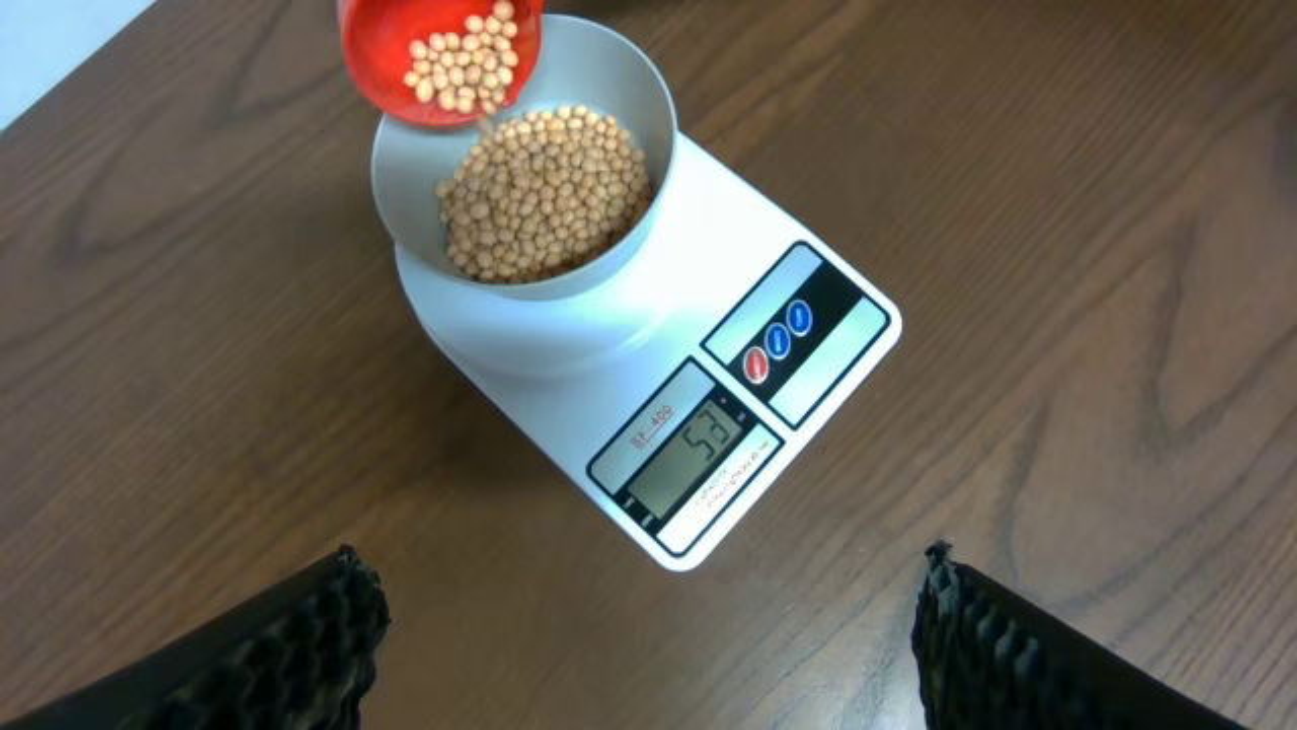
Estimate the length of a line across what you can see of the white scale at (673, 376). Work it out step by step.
True size ~ 15.1 cm
Opposite edges: (525, 430), (749, 184)
Size in the image = sqrt((749 - 525)**2 + (430 - 184)**2) = 333 px
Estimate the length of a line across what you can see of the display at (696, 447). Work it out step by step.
True size ~ 5.1 cm
Opposite edges: (645, 504), (727, 414)
Size in the image = sqrt((727 - 645)**2 + (504 - 414)**2) = 122 px
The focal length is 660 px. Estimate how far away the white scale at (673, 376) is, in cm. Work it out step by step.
Depth = focal length * true size / size in the image = 660 * 15.1 / 333 = 29.9 cm
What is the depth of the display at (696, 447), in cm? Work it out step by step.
Depth = focal length * true size / size in the image = 660 * 5.1 / 122 = 27.6 cm
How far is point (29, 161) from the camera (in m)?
0.379
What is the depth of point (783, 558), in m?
0.283
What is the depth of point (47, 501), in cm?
32.3
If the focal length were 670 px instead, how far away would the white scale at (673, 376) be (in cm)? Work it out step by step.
Depth = focal length * true size / size in the image = 670 * 15.1 / 333 = 30.4 cm
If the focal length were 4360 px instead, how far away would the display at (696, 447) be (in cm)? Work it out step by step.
Depth = focal length * true size / size in the image = 4360 * 5.1 / 122 = 182.3 cm
